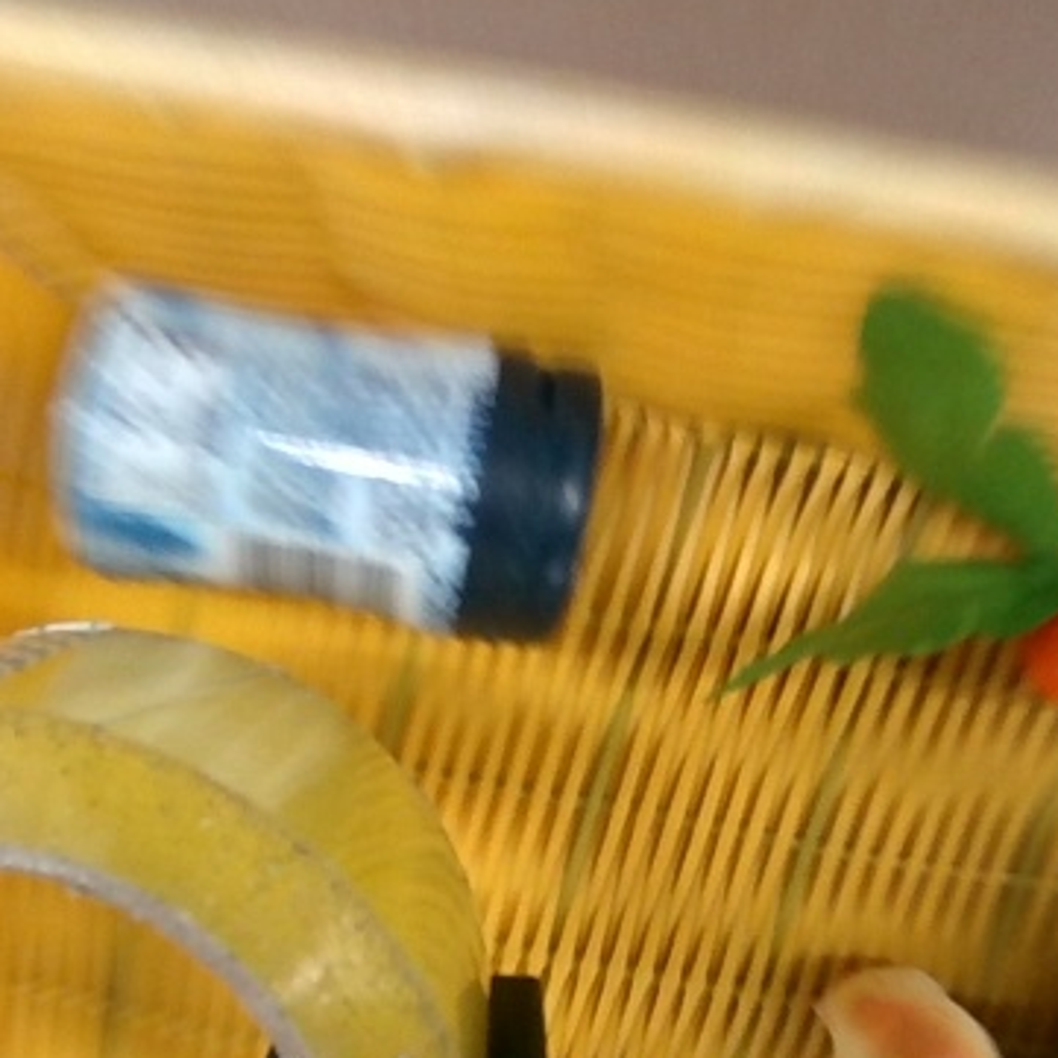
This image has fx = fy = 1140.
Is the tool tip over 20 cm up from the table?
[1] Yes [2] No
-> [2]
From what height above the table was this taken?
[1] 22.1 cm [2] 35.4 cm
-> [1]
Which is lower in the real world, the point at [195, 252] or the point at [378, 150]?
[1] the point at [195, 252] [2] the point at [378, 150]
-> [1]
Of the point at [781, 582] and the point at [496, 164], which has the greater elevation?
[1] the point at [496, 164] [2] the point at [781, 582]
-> [1]
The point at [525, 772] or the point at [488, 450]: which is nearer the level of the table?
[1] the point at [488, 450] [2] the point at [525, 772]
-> [2]
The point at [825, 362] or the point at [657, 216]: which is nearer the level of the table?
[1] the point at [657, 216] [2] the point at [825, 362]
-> [2]
